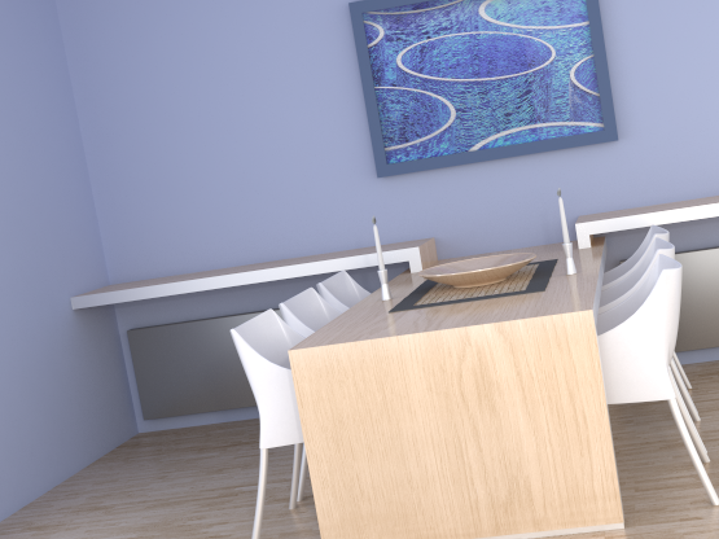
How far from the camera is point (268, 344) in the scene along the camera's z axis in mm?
4369

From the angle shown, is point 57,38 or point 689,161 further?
point 57,38

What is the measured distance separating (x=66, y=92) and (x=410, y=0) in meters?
1.92

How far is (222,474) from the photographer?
17.3 ft

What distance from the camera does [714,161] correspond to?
564cm

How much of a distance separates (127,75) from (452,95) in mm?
1770

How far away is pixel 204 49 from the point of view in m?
6.17

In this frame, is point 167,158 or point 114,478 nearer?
point 114,478

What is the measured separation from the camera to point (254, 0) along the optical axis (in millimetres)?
6075

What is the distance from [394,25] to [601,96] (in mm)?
1114

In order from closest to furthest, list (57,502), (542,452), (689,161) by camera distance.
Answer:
(542,452) < (57,502) < (689,161)

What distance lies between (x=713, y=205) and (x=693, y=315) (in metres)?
0.70

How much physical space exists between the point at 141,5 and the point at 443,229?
1992 mm

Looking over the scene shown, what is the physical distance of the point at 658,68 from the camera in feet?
18.5

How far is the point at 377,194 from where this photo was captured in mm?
6061

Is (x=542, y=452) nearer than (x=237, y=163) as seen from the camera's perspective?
Yes

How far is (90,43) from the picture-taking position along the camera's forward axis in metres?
6.31

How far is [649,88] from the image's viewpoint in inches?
223

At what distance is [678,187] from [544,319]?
7.91 feet

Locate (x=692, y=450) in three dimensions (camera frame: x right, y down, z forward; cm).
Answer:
(109, 59, 368)

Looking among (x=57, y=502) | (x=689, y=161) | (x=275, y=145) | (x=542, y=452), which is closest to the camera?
(x=542, y=452)

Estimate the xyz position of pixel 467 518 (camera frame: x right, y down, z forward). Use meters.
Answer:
(0.35, 0.81, 3.74)

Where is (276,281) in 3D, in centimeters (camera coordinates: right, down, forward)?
(-44, 7, 625)
